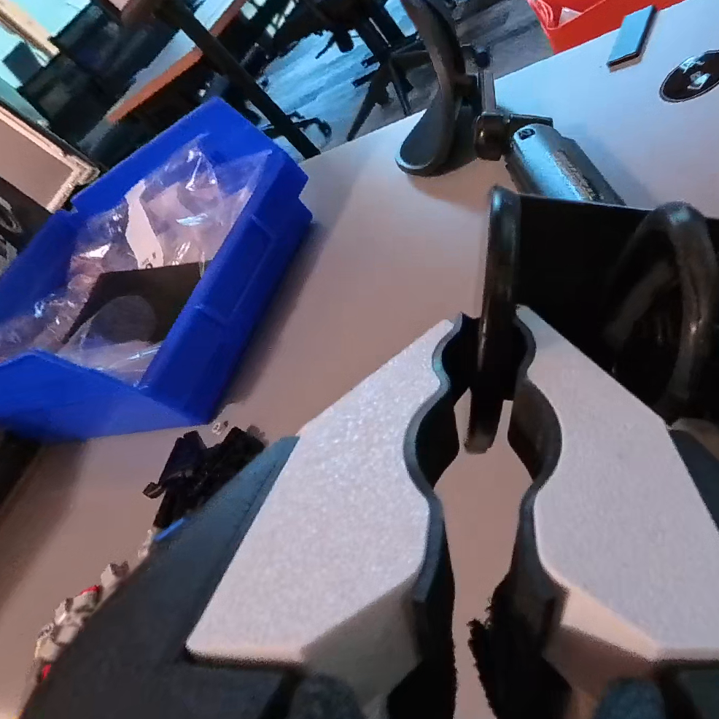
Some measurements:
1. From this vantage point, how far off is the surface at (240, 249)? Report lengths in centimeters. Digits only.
41.3
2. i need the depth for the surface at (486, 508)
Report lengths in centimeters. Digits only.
21.0
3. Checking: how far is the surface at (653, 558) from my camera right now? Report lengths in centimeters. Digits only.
6.6
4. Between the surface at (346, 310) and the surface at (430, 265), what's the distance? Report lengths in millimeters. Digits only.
64
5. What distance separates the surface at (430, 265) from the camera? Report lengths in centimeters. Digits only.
32.9
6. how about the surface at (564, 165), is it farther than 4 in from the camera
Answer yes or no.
Yes.
